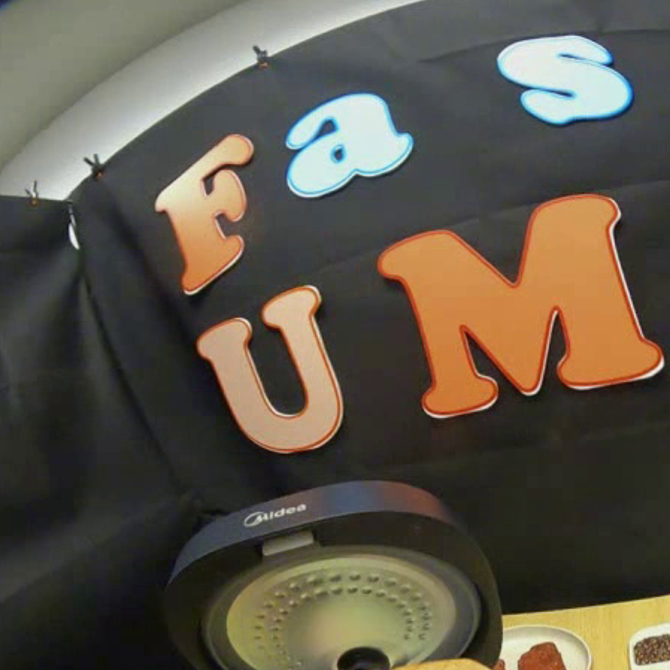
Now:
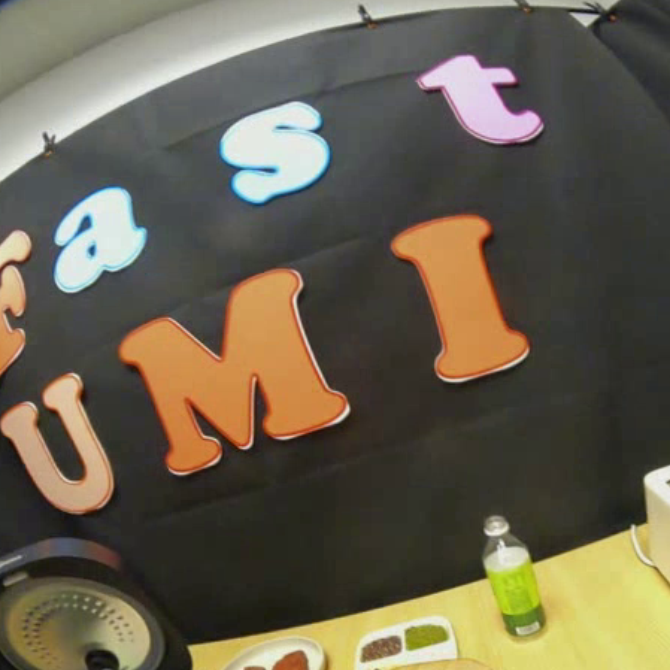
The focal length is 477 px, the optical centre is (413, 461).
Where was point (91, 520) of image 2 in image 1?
[299, 461]
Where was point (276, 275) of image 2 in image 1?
[589, 200]
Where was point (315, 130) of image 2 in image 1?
[607, 64]
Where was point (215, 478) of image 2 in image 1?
[478, 426]
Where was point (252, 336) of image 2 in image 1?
[557, 263]
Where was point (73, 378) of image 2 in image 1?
[309, 291]
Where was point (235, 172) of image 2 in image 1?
[522, 90]
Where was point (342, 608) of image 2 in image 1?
[592, 595]
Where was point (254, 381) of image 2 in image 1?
[554, 315]
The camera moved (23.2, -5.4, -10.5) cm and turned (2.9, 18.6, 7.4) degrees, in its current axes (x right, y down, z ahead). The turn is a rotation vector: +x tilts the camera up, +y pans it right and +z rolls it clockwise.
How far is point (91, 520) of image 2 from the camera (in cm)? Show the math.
Same point in image 1: (299, 461)
Lens distortion: too large to triangulate
Depth ≈ 84.9 cm
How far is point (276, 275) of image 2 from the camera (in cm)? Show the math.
Same point in image 1: (589, 200)
Lens distortion: too large to triangulate
Depth ≈ 71.5 cm
